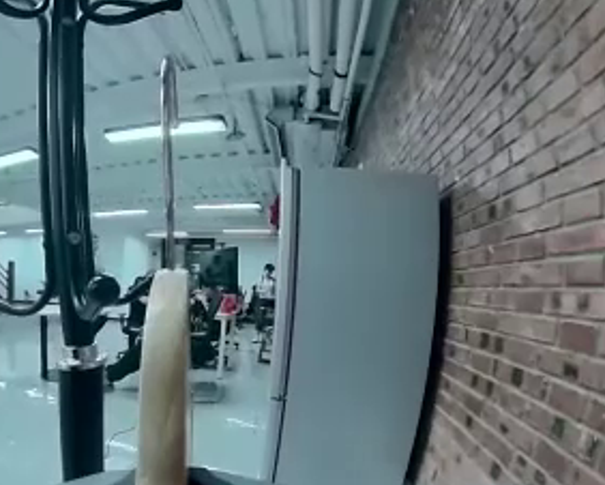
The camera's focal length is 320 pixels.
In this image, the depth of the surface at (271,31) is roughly 238cm.
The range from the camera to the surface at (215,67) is 266cm.
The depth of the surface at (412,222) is 120cm.
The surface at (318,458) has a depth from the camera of 106cm.
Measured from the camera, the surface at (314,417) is 107cm away.
